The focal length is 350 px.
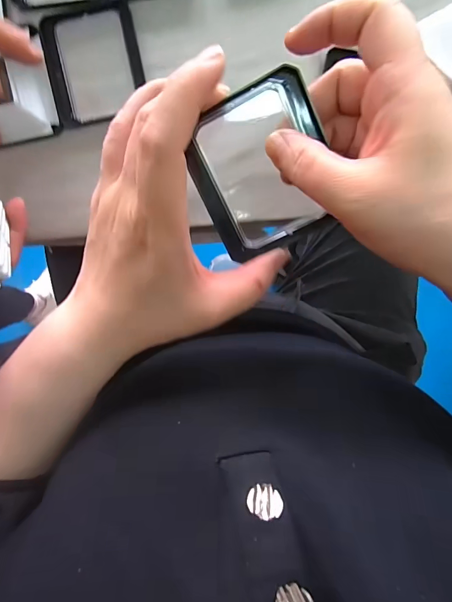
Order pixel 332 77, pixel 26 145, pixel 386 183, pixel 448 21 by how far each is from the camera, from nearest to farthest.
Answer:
pixel 386 183
pixel 332 77
pixel 448 21
pixel 26 145

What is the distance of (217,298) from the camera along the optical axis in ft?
0.57

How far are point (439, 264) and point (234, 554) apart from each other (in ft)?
0.47

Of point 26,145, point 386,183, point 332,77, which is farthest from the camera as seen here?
point 26,145

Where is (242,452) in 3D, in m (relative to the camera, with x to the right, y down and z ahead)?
(0.007, 0.070, 0.167)

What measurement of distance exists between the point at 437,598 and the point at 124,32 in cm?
36.1

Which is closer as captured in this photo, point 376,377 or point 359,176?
point 359,176

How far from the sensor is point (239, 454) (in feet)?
0.55

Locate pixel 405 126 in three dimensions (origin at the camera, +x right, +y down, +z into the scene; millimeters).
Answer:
(69, -68, 137)

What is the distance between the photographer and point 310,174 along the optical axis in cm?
15.5

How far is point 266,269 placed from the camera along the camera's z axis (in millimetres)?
182

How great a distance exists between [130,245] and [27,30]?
22.2cm

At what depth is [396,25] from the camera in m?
0.14

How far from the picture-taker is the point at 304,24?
0.15m

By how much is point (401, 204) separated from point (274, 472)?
124mm

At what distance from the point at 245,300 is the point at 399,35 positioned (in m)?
0.12

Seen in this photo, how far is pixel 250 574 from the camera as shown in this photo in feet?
0.47

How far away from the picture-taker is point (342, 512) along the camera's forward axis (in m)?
0.15

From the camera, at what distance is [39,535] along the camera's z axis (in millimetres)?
172

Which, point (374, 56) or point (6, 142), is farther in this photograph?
point (6, 142)

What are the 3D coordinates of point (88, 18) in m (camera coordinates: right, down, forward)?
(-0.102, -0.209, 0.247)
